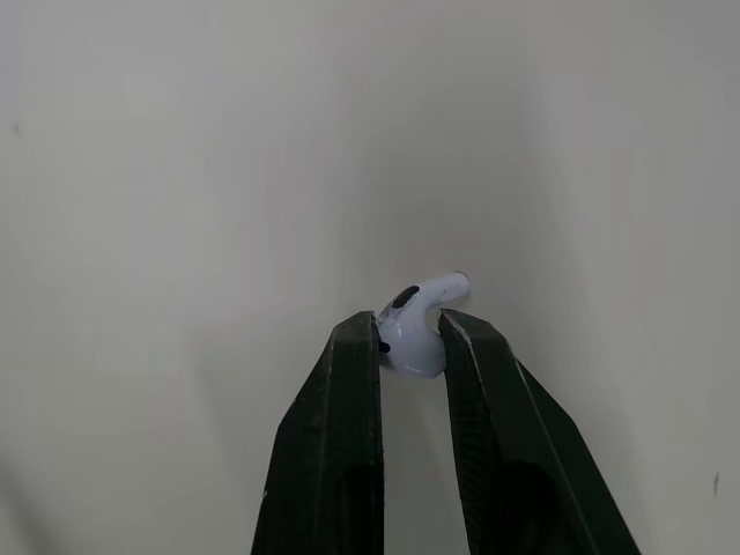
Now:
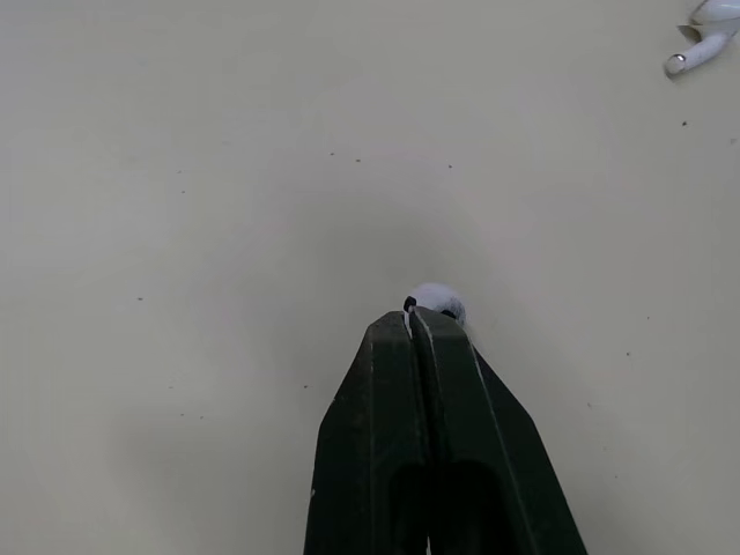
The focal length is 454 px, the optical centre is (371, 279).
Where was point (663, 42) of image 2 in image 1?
out of view
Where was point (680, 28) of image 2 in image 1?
out of view
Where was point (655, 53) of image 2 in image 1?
out of view
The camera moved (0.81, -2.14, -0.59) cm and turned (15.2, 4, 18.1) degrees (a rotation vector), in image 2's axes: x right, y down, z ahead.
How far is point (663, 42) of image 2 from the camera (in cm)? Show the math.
In image 1: out of view, so can't triangulate
Depth: about 14.2 cm
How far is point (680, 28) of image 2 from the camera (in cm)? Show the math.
In image 1: out of view, so can't triangulate
Depth: about 14.3 cm
